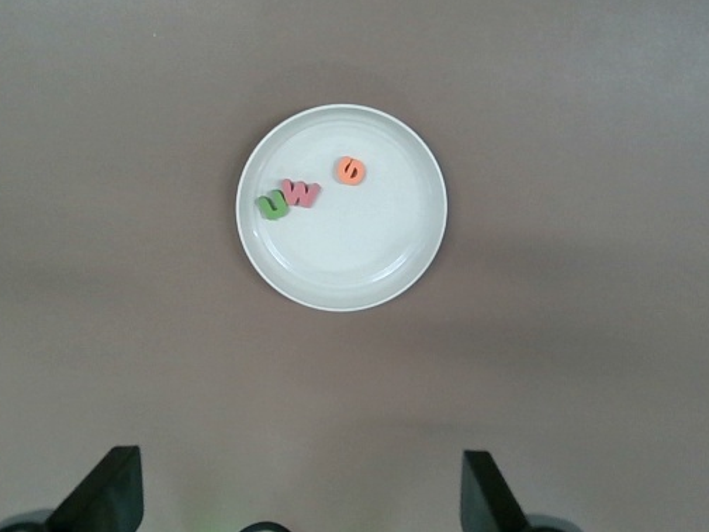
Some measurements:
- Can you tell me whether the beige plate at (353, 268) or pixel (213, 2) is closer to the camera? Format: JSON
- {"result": "pixel (213, 2)"}
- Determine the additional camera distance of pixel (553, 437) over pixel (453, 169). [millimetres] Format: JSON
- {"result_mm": 102}
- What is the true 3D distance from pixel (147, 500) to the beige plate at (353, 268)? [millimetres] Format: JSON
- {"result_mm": 377}
